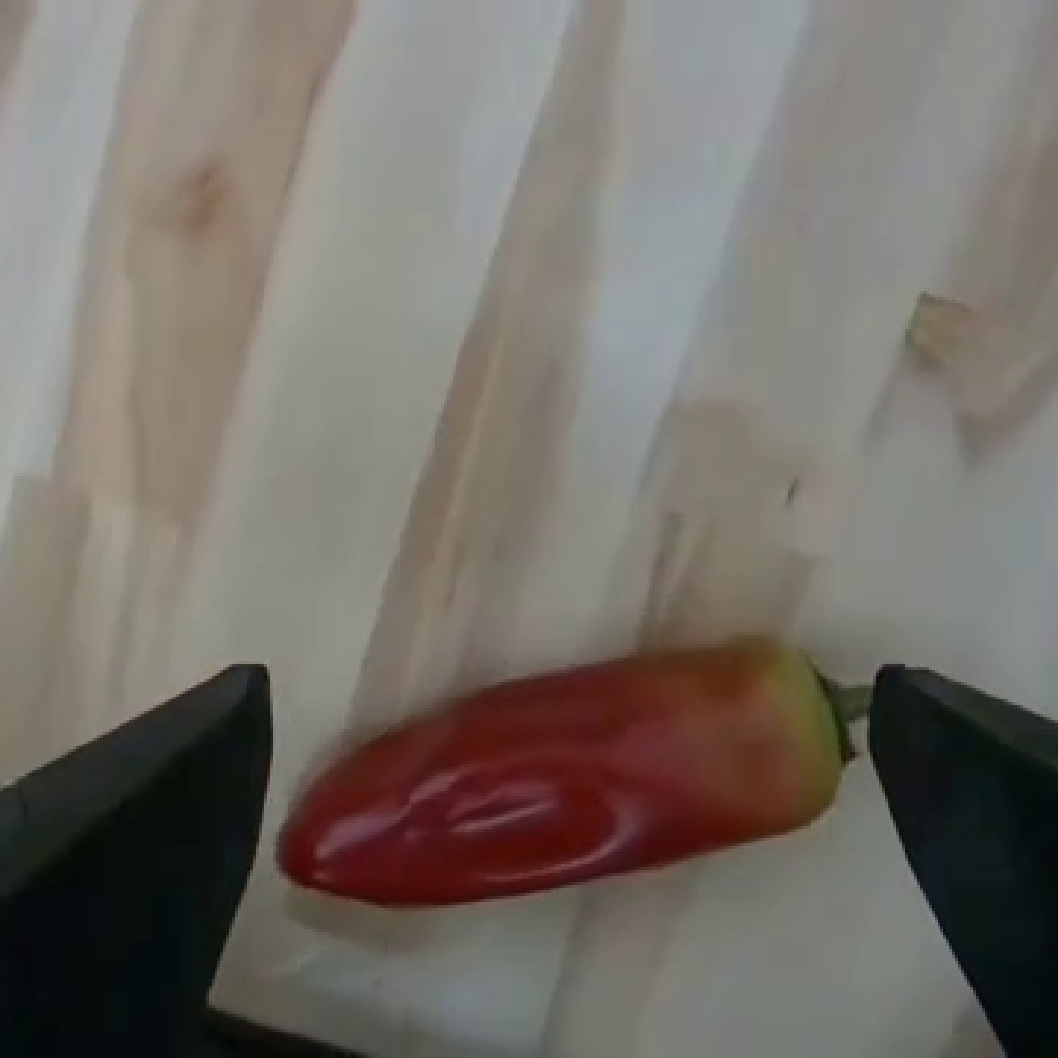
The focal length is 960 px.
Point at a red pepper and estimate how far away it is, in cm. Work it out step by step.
Position in the image: (621, 765)
Opposite edges: (280, 835), (845, 722)
Size in pixels = √((845 − 280)² + (835 − 722)²) = 576 px
Physical size ≈ 12.1 cm
Depth = focal length × physical size / size in pixels = 960 × 12.1 / 576 = 20.2 cm
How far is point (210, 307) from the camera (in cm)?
20.7
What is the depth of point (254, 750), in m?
0.098
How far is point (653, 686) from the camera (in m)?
0.196
